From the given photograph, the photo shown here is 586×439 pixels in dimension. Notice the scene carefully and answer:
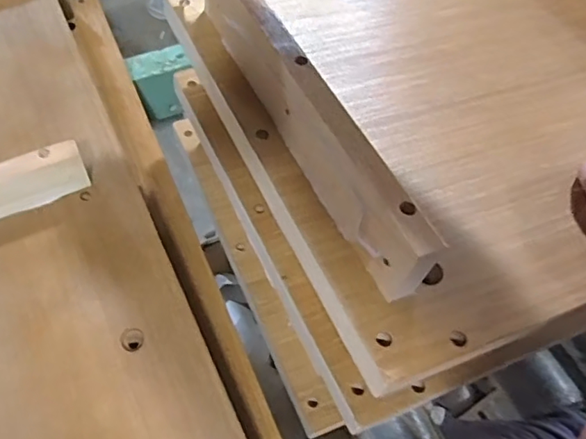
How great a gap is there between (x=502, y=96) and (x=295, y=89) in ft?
0.66

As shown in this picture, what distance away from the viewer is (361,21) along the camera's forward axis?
51.2cm

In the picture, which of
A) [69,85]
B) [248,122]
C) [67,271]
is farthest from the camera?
[69,85]

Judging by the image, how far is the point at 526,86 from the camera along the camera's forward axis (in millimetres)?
492

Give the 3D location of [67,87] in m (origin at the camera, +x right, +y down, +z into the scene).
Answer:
(-0.251, -0.146, 0.571)

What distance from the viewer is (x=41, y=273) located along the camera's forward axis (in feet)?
1.52

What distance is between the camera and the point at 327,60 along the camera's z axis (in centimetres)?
47.2

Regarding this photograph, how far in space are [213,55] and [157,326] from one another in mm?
236

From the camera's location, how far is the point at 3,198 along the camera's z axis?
468mm

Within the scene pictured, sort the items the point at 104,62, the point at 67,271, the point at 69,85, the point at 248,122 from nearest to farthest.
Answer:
the point at 248,122 → the point at 67,271 → the point at 69,85 → the point at 104,62

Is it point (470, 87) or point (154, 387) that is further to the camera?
point (470, 87)

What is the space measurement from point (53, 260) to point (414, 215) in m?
0.32

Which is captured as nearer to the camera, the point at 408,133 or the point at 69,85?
the point at 408,133

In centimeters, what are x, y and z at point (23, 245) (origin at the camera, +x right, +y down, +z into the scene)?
(-25.0, 2.5, 47.4)

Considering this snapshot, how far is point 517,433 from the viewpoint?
0.55 meters

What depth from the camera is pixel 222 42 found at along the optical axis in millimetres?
467

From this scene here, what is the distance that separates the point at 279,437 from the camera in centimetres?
49.1

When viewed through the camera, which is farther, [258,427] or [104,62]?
[104,62]

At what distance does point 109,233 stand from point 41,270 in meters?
0.07

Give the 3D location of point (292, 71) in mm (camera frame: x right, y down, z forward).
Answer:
(-2, -102, 379)

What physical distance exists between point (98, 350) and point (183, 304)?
0.08m

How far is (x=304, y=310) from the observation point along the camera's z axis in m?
0.45

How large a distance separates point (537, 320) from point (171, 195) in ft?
1.30
